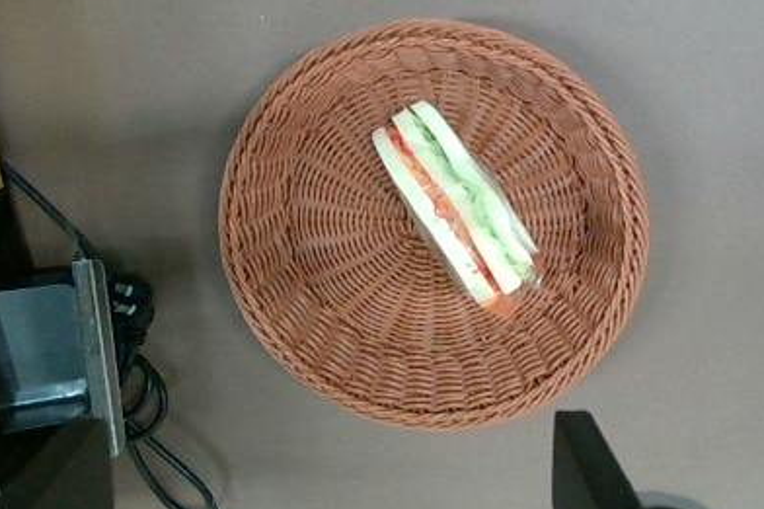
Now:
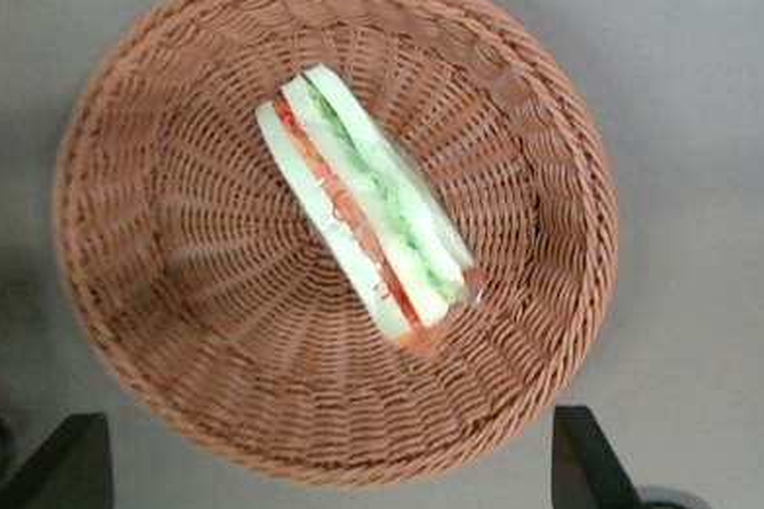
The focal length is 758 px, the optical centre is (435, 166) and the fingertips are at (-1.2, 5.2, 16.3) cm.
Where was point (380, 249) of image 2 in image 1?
[470, 238]
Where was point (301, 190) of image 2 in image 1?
[410, 194]
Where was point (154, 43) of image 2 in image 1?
[301, 85]
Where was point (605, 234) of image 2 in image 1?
[638, 232]
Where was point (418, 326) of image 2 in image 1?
[499, 293]
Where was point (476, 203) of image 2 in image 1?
[538, 208]
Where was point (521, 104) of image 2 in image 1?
[574, 131]
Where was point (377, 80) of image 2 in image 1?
[463, 112]
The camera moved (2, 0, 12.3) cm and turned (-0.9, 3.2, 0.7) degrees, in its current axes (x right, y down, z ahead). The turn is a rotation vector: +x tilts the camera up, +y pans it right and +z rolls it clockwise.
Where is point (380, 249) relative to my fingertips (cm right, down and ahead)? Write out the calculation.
In image 1: (470, 238)
Lens distortion: small
Without the rotation = (470, 238) rotated by (0.9, -3.2, -0.7) degrees = (428, 226)
Parallax in x = 428 - 380 = 48 px
Pixels from centre = 428 - 435 = -7 px
Depth = (focal length * move right - pixels from centre * move ahead) / parallax = (758 * 2 - (-7) * 12.3) / 48 = (1516 - (-86.1)) / 48 = 1602.1 / 48 = 33.4 cm
Right of the camera = (x - centre x) * depth / focal length = (380 - 435) * 33.4 / 758 = -2.4 cm
Down from the camera = (y - centre y) * depth / focal length = (249 - 166) * 33.4 / 758 = 3.7 cm
Offset = (right, down, depth) - fingertips = (-2.4, 3.7, 33.4) - (-1.2, 5.2, 16.3) = (-1.2, -1.5, 17.1) cm
Between the fingers? no
